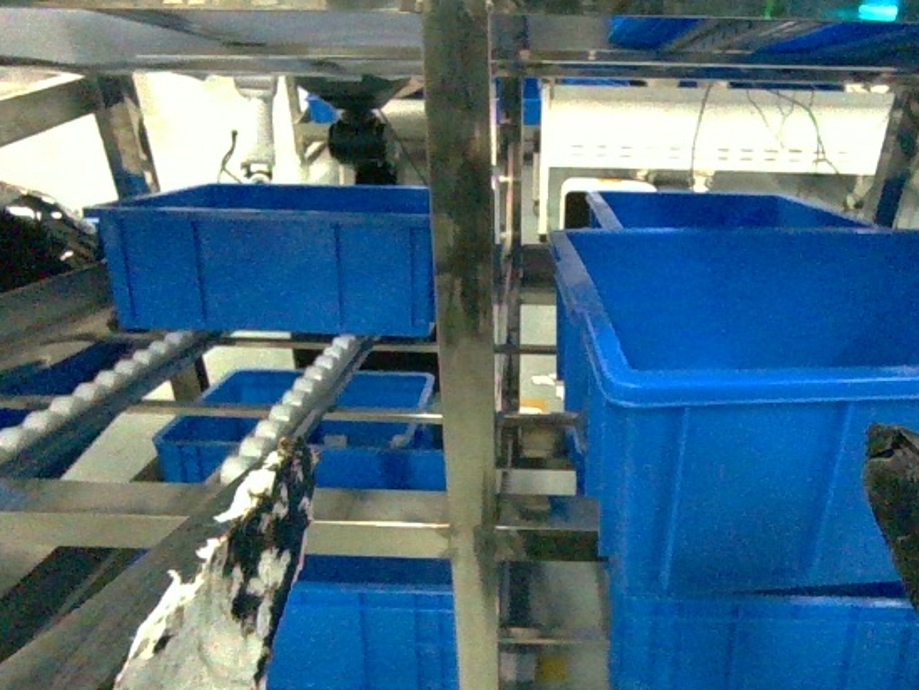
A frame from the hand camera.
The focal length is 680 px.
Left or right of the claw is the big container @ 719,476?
right
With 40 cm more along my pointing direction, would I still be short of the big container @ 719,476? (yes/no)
No.
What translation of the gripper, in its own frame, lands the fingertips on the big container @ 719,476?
Right 10.4 cm, then down 23.4 cm, then forward 22.4 cm.
